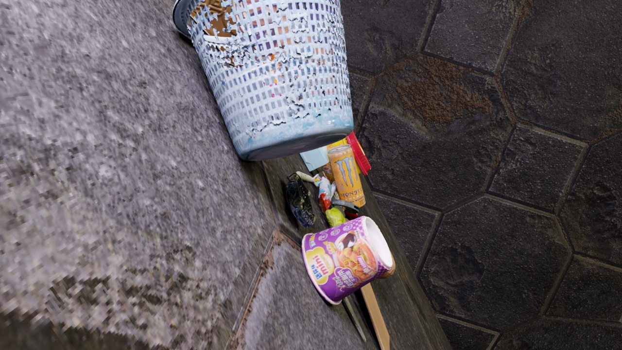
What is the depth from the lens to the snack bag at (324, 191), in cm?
95.0
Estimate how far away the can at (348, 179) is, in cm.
103.3
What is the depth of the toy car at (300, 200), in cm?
69.6
